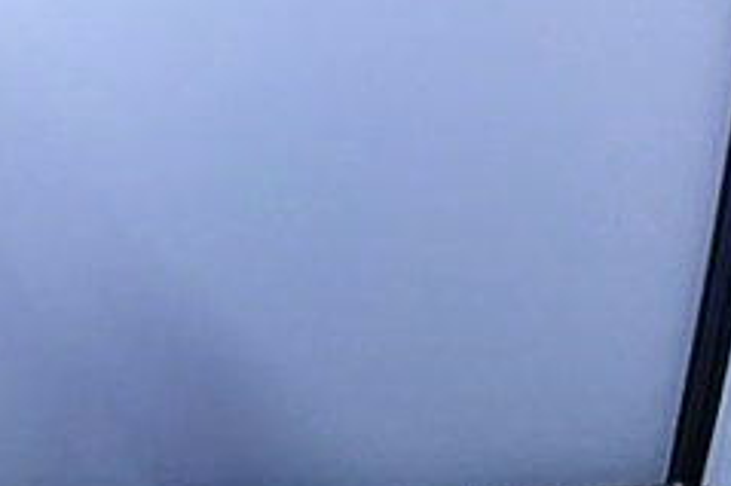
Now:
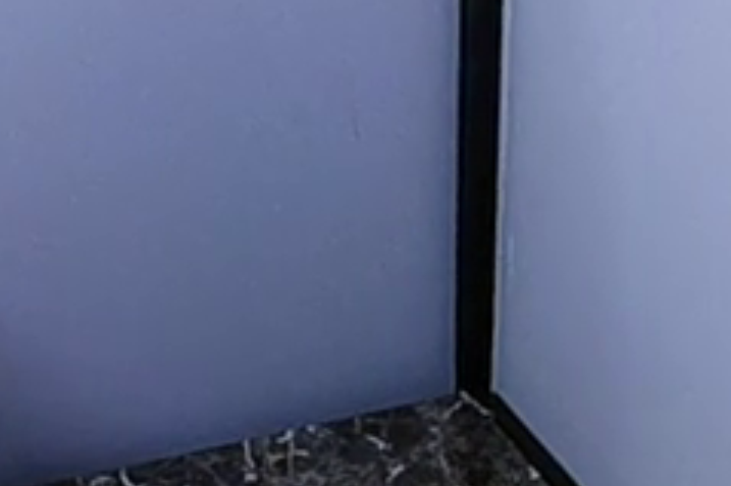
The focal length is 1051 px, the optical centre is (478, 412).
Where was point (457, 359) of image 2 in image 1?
[675, 450]
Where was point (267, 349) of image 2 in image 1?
[498, 415]
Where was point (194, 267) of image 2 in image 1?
[443, 328]
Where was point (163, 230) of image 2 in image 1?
[420, 289]
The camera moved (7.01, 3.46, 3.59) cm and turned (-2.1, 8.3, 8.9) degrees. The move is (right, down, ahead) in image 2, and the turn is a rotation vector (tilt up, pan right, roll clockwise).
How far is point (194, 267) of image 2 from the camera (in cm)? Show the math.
Same point in image 1: (443, 328)
Lens distortion: too large to triangulate
Depth ≈ 91.5 cm
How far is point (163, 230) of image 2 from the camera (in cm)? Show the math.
Same point in image 1: (420, 289)
Lens distortion: too large to triangulate
Depth ≈ 88.5 cm
